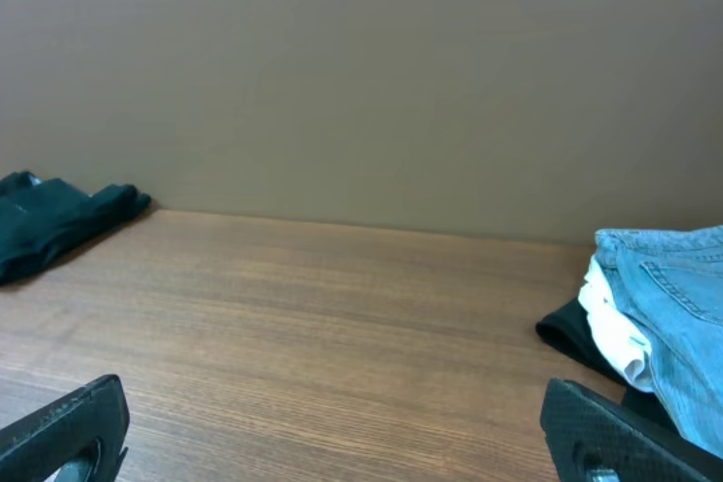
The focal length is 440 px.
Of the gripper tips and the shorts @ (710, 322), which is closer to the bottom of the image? the gripper tips
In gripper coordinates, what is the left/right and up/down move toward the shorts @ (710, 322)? 30.8 cm right, 14.3 cm down
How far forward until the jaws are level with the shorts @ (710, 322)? approx. 23.2 cm
